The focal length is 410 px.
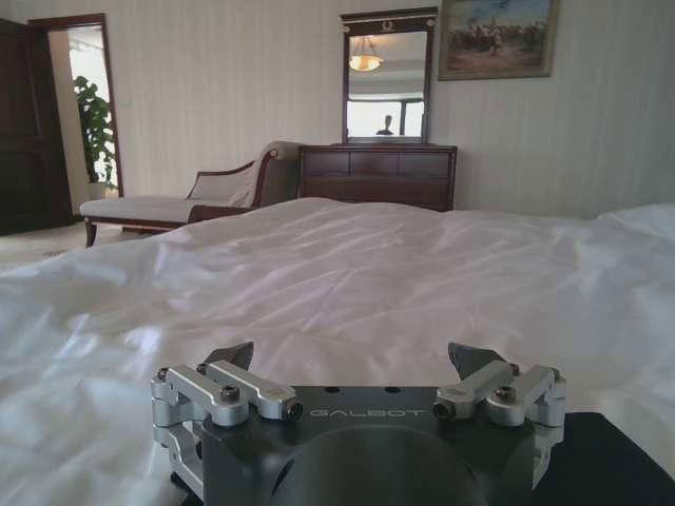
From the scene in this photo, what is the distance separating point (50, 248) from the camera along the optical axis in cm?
344.9

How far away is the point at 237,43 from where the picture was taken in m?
3.518

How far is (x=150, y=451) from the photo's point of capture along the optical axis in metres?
0.266

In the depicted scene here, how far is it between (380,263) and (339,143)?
8.849 ft

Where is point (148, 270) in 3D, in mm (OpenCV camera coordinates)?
(-295, 22, 655)

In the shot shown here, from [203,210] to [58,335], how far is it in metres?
1.378

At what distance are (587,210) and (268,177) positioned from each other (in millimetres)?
2410

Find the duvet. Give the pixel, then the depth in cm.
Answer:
(348, 274), 61.4 cm

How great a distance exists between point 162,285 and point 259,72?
10.969 feet

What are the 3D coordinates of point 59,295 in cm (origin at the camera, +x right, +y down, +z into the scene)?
(-34.0, 4.9, 50.8)

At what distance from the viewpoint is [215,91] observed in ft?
12.024

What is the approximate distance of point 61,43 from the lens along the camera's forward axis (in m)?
4.268

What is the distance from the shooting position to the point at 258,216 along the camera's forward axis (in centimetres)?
116.1

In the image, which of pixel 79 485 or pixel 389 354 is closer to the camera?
pixel 79 485

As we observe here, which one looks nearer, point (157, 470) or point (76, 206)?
point (157, 470)

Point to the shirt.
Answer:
[617, 464]

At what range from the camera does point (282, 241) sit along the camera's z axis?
0.875 m

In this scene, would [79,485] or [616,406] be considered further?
[616,406]

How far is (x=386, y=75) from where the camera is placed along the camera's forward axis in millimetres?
3233
